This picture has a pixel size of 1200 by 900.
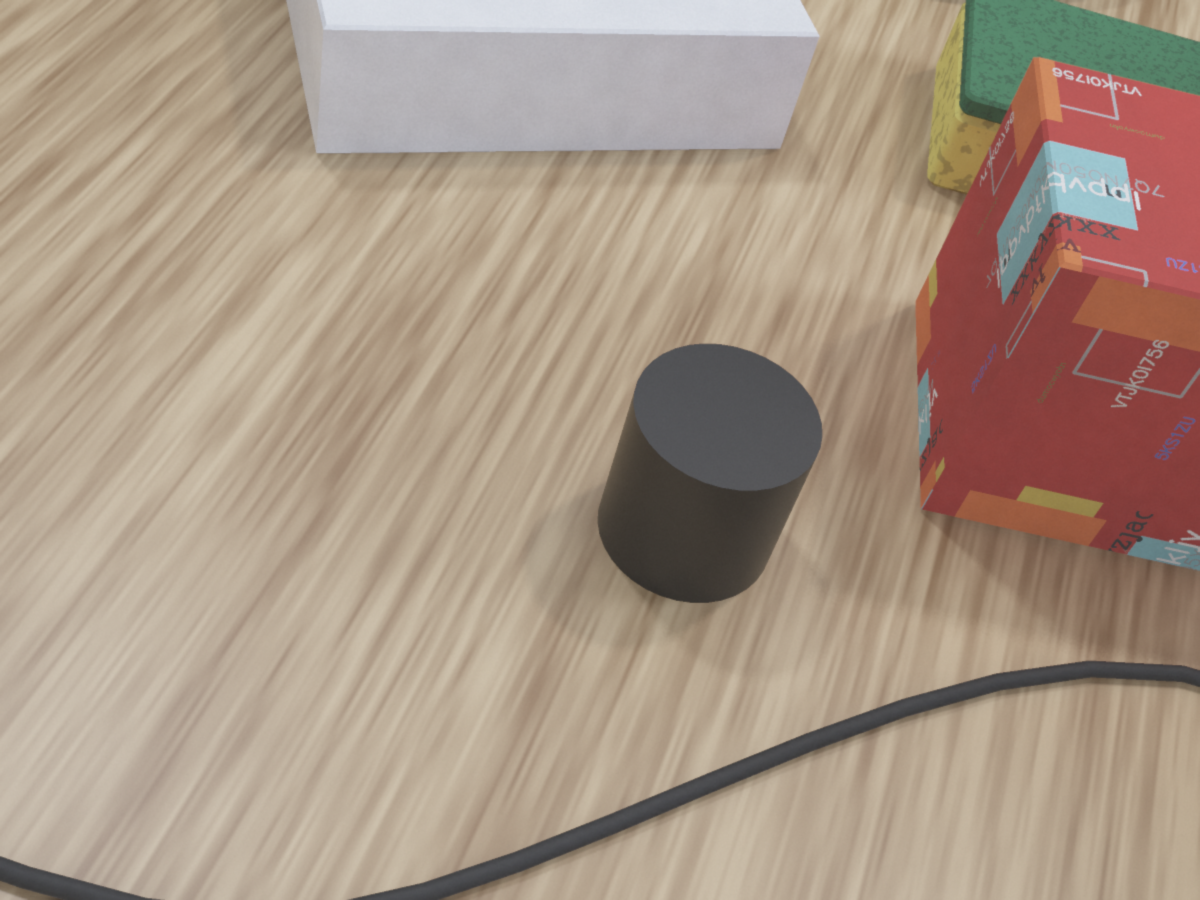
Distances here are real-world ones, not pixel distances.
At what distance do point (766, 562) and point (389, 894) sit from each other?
10.3cm

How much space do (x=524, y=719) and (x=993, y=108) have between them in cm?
20.7

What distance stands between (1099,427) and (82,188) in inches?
9.03

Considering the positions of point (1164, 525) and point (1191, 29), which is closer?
point (1164, 525)

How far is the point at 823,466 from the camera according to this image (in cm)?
32.9

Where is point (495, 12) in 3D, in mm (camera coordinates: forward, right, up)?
(352, -25, 103)

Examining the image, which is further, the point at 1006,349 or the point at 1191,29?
the point at 1191,29

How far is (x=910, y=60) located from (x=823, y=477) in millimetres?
171

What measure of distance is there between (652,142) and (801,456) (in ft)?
0.45

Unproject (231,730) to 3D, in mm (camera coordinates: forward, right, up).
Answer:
(262, -65, -49)

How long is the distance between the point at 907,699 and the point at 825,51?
0.722ft

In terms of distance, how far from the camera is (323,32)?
33.7 centimetres

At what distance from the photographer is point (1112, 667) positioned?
303 mm

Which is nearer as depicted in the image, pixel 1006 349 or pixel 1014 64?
pixel 1006 349

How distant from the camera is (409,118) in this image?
1.186ft

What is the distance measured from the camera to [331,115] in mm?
355

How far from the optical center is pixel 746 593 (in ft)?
0.99

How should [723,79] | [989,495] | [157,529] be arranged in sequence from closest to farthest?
[157,529] → [989,495] → [723,79]

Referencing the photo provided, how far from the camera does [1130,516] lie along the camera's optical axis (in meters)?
0.32

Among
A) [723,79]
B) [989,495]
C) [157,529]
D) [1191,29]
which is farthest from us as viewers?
[1191,29]

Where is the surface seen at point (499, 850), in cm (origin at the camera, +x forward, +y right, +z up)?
(25.7, -1.7, -6.9)

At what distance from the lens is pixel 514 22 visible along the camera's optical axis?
0.35 meters

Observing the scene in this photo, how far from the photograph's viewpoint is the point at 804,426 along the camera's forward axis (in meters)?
0.28
